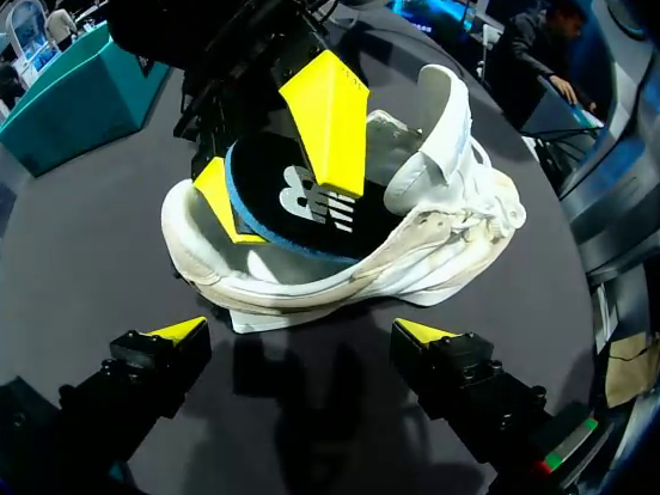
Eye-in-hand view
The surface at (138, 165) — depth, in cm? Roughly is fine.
23 cm.
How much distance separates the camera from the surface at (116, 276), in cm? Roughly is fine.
Around 18 cm.
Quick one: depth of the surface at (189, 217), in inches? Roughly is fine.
The camera is 4 in from the surface at (189, 217).
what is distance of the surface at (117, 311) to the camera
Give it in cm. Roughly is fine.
About 17 cm.
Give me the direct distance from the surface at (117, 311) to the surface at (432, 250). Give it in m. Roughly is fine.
0.26 m
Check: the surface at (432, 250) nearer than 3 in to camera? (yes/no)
no
